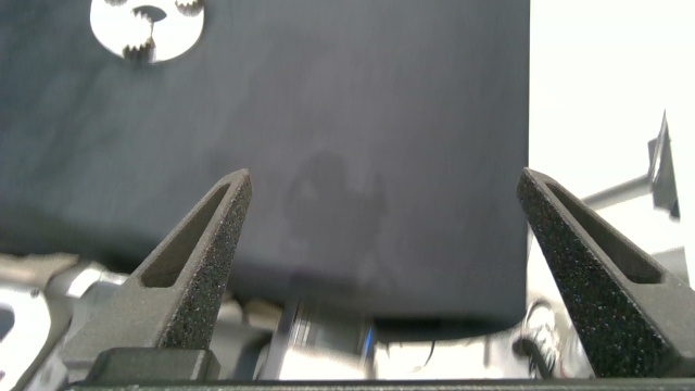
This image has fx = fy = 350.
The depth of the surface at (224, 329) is 40.4 cm.
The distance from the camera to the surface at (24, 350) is 35.6 cm.
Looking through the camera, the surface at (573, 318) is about 9.4 cm away.
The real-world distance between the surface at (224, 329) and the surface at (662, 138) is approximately 86.7 cm.
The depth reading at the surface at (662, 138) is 70.0 cm.
